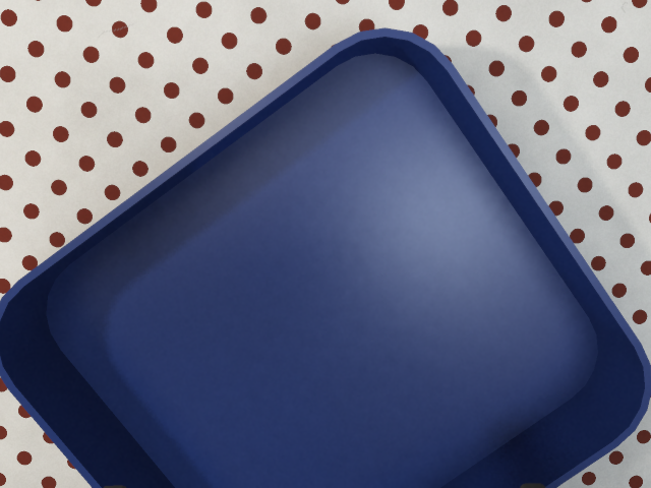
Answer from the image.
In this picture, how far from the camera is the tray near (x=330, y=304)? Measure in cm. Roughly 28.4 centimetres from the viewpoint.
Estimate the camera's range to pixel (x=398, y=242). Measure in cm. About 28.0 centimetres.
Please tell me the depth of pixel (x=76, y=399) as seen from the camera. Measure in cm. About 27.4 centimetres.
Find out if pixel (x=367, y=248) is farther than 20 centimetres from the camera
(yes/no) yes
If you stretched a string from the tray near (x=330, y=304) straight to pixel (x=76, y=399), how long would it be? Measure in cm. Looks like 11.1 centimetres.
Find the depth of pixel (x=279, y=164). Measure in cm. Roughly 27.5 centimetres.
